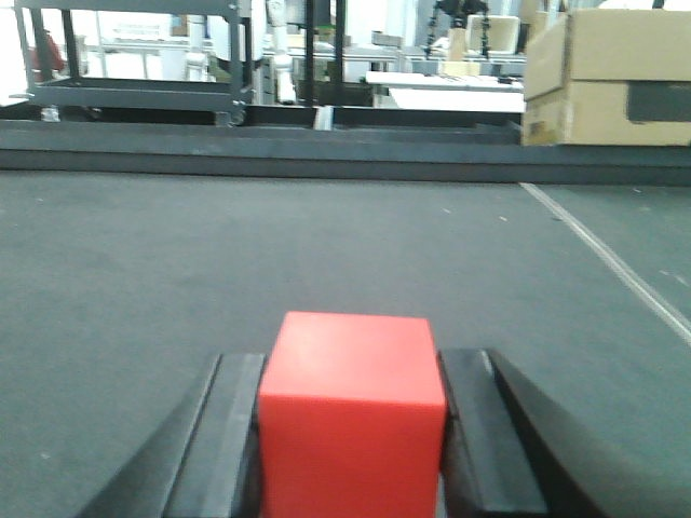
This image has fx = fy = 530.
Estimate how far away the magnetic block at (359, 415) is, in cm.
9.5
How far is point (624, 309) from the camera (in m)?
0.63
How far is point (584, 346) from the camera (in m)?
0.55
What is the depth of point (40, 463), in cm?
38.9
